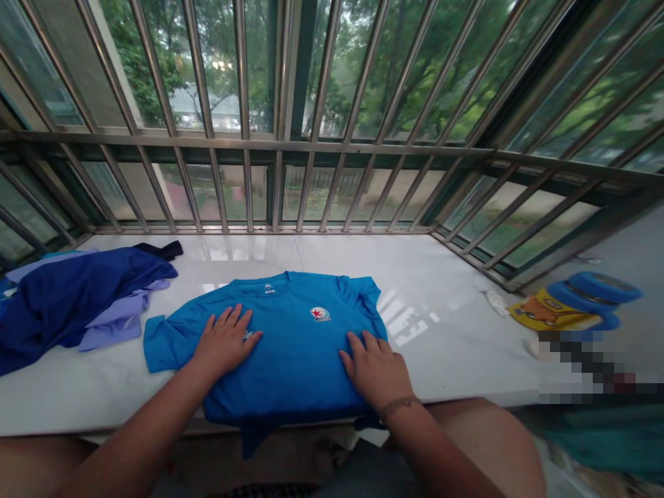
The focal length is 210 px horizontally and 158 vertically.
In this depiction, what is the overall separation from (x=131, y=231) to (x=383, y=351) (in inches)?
37.89

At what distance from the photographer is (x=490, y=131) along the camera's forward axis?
0.856 metres

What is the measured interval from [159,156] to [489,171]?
1115 millimetres

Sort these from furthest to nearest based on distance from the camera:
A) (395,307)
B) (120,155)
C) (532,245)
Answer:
(395,307) → (532,245) → (120,155)

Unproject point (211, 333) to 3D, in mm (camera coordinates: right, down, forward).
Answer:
(-257, 240, 423)

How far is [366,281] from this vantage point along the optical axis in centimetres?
71.4

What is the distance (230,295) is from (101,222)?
0.673 m

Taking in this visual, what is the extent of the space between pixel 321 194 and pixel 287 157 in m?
5.243

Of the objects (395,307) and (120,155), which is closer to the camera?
(120,155)

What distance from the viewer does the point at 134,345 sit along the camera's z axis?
15.26 inches

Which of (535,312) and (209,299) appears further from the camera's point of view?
(535,312)

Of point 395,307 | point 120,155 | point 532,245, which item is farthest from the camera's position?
point 395,307

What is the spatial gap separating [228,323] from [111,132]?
2.501ft

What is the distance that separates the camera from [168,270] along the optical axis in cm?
54.8

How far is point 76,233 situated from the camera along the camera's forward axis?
0.615 meters

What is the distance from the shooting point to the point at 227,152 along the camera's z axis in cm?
61.6

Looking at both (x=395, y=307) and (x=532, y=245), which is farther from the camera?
(x=395, y=307)

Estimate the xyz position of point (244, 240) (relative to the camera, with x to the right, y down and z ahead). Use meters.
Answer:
(-0.376, -0.047, 0.865)

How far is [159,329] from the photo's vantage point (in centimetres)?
42.0

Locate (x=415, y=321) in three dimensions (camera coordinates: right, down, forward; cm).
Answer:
(42.6, 52.0, 132.4)

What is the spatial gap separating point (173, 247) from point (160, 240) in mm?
99

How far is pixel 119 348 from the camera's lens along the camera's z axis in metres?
0.373

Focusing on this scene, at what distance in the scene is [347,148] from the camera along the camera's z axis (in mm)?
660
